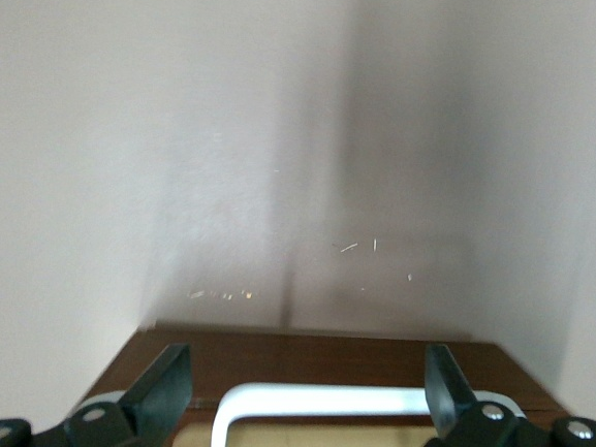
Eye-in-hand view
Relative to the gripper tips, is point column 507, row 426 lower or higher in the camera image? lower
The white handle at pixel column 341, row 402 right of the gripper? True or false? true
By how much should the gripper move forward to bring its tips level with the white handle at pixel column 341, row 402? around 61 mm
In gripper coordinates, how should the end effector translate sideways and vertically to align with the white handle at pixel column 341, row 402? 15 mm to the right, 58 mm down
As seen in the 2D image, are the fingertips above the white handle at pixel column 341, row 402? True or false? true
